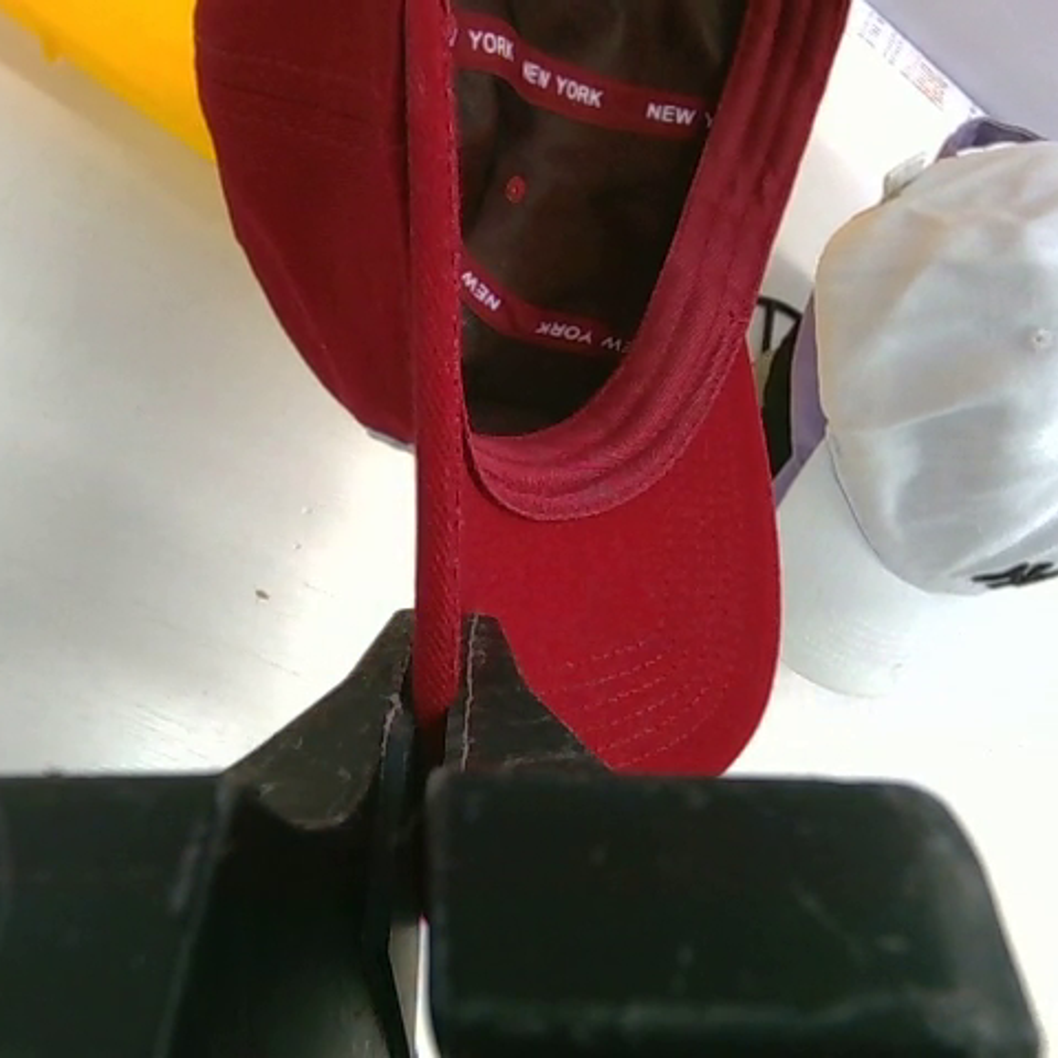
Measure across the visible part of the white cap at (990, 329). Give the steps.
Physical size ≈ 18.3 cm
Edge pixels: (990, 150), (990, 589)
Size in pixels = 589 - 150 = 439 px
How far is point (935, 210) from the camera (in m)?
0.337
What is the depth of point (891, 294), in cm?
33.9
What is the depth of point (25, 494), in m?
0.397
